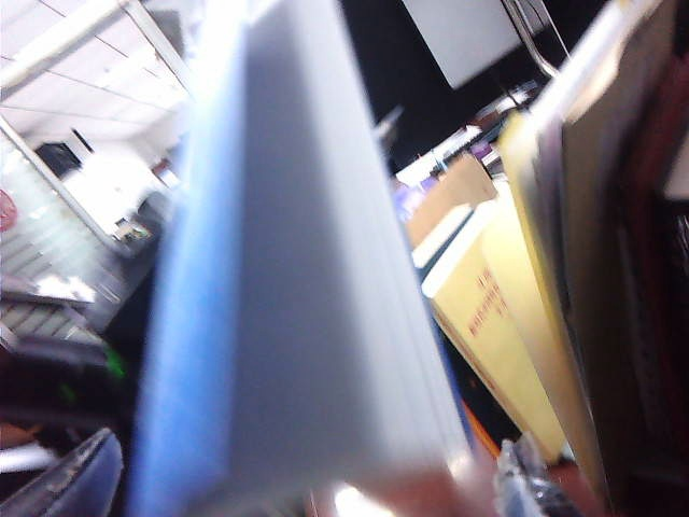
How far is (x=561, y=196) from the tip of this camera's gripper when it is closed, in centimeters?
19.3

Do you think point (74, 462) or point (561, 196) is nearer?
point (74, 462)

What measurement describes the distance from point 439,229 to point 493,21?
0.72 metres

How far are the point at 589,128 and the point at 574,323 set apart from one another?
109mm

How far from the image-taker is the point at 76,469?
82mm

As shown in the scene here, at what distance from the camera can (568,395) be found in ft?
1.08

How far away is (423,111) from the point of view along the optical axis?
1051 mm

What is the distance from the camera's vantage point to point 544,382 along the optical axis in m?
0.34

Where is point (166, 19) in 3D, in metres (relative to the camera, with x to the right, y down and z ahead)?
(-0.918, -1.180, 2.451)

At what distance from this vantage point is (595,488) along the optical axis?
1.227 ft

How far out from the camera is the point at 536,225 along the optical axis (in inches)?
9.89

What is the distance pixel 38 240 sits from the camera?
2.20 m

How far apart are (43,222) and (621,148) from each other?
2.56m

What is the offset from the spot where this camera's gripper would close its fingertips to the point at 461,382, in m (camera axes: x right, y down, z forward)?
(0.109, 0.077, 0.348)

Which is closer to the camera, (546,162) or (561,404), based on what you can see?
(546,162)

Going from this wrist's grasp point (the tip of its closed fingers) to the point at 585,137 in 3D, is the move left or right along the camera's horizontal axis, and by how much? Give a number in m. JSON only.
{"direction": "right", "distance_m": 0.122}

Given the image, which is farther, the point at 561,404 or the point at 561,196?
the point at 561,404

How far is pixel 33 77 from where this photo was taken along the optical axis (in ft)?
8.03

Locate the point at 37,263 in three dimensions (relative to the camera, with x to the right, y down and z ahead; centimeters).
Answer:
(-135.7, 2.7, 212.9)

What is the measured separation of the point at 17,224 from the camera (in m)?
2.16

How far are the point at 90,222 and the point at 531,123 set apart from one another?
8.839 feet

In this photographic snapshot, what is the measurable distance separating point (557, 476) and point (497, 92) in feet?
2.71

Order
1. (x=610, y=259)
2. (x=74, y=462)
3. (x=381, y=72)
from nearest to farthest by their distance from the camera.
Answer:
(x=74, y=462), (x=610, y=259), (x=381, y=72)

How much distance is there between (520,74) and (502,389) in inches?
32.32

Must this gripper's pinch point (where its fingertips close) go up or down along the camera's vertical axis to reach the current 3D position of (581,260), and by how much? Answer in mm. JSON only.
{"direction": "up", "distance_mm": 35}

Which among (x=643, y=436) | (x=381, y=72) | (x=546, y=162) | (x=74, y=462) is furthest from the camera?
(x=381, y=72)

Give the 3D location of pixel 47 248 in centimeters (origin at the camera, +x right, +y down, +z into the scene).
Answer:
(-136.7, -3.9, 222.2)
